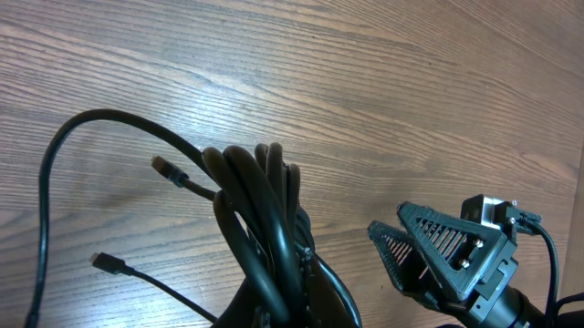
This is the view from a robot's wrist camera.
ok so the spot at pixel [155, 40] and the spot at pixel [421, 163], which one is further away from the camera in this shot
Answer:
spot at pixel [421, 163]
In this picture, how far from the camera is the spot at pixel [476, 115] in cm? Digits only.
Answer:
53.9
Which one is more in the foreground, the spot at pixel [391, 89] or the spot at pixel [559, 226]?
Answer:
spot at pixel [391, 89]
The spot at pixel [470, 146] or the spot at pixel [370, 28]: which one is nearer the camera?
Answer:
spot at pixel [370, 28]
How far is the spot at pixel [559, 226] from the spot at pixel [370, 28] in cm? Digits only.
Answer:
70.0
